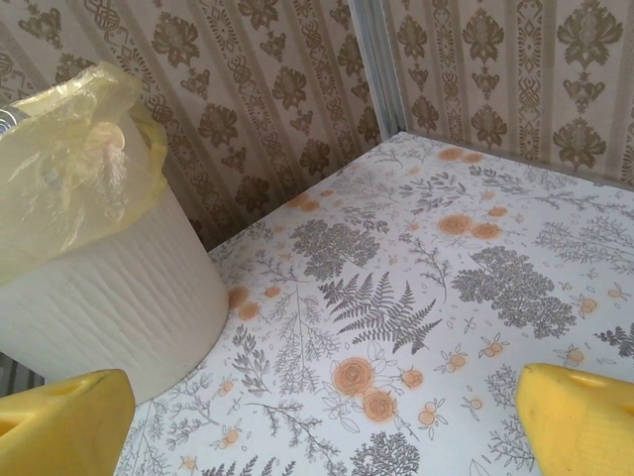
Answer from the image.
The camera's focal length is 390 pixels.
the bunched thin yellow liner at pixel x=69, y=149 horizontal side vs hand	Left
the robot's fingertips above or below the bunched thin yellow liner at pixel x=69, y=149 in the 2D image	Below
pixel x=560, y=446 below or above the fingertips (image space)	Below
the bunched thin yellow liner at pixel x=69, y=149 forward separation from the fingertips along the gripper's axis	9 inches
